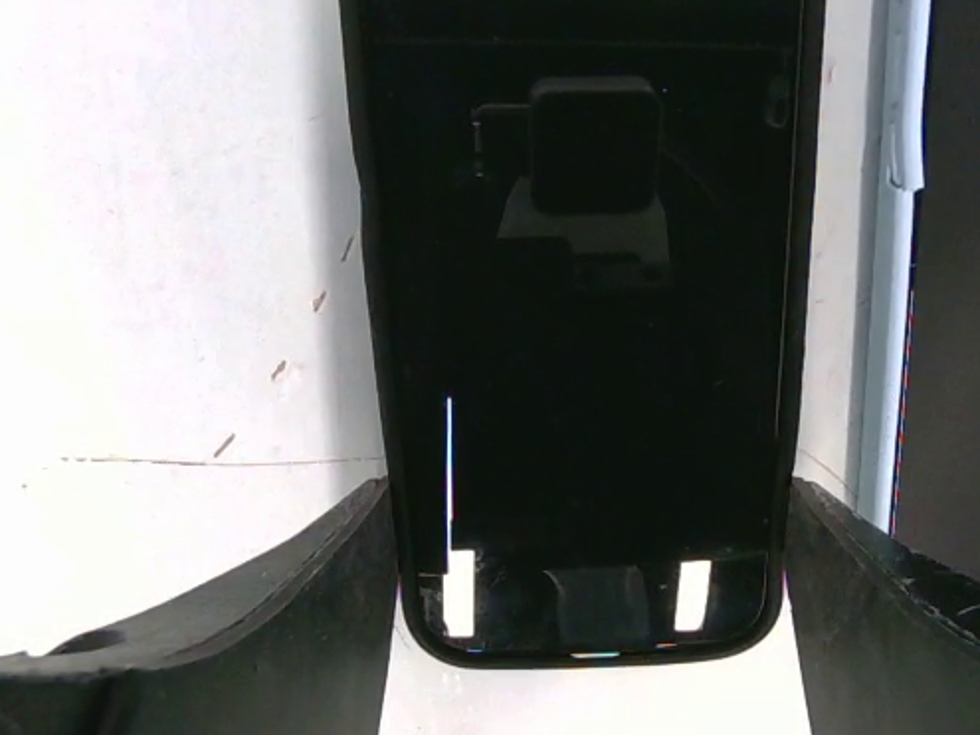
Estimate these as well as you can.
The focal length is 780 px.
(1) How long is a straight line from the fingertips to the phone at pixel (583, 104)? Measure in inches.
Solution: 2.8
